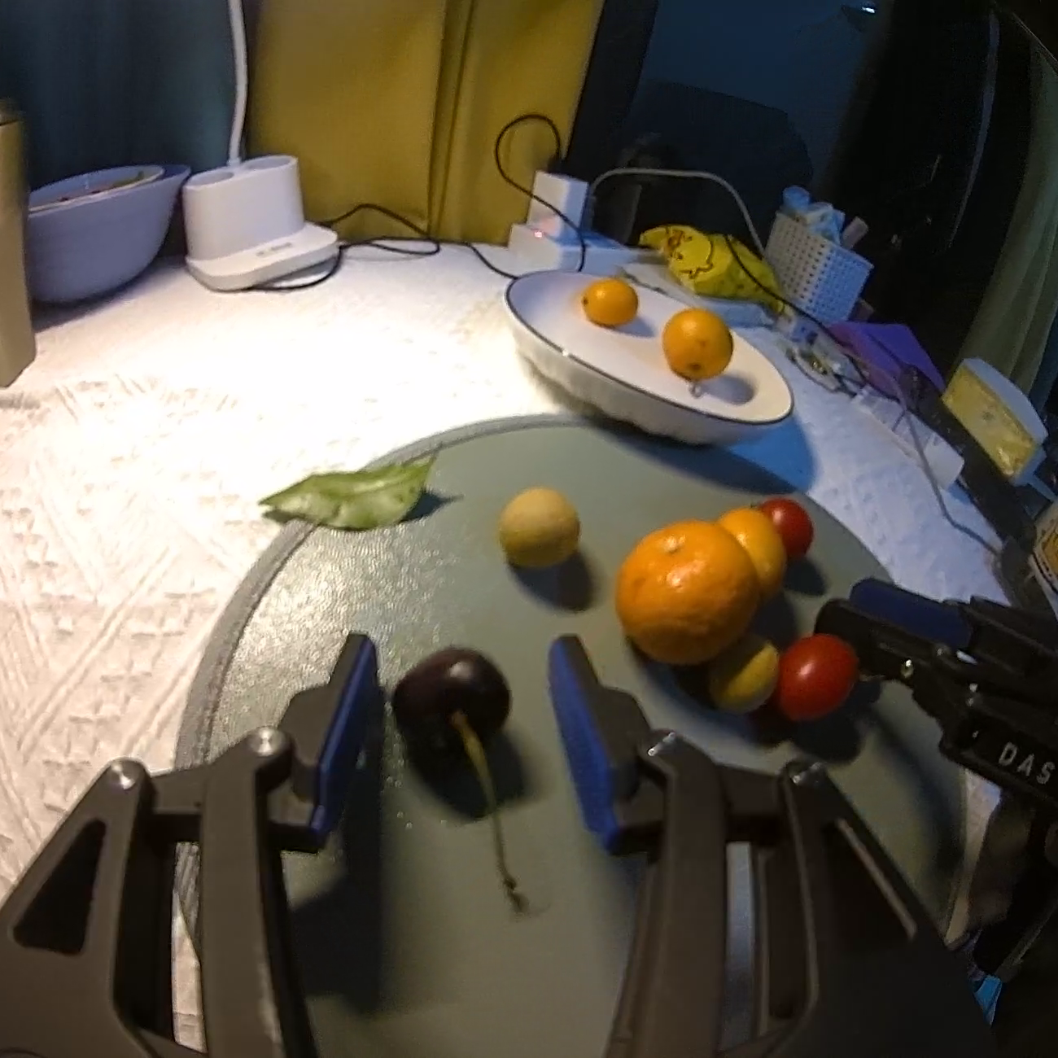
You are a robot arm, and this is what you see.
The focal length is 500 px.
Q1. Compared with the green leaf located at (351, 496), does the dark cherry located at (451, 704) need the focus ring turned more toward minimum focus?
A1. yes

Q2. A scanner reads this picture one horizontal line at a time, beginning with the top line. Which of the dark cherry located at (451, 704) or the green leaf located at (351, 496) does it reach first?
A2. the green leaf

